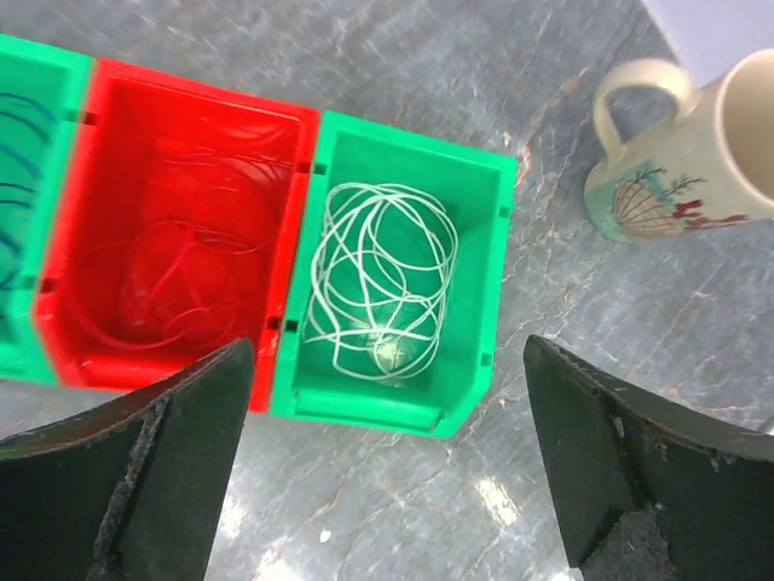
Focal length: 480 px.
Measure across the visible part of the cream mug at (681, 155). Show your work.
True size ≈ 10.3 cm
Endpoints: (674, 64), (687, 229)
Size in the image = √((687 − 674)² + (229 − 64)²) = 166 px
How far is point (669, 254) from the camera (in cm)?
39.4
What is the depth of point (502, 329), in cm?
36.1
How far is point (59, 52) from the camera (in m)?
0.244
